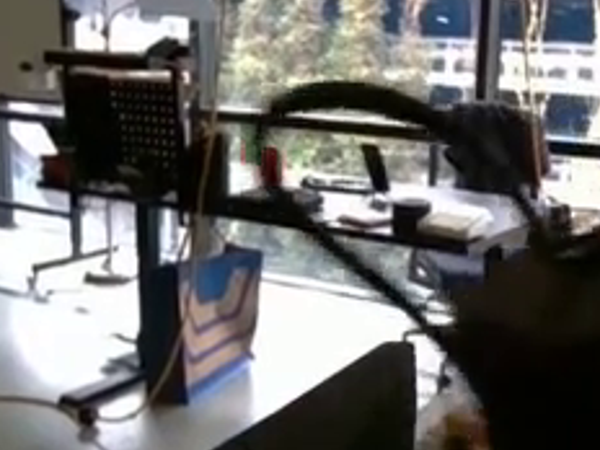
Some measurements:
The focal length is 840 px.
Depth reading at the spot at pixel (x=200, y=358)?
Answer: 3.29 m
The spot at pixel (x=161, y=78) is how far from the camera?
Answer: 2.57 m
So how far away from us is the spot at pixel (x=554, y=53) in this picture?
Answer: 3.29 m
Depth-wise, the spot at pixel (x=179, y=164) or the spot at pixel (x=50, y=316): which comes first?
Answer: the spot at pixel (x=179, y=164)
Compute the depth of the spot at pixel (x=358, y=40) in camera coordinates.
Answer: 3.74 m
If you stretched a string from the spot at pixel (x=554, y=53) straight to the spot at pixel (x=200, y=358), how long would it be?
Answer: 1.84 m
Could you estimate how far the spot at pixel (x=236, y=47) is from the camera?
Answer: 4.07 m
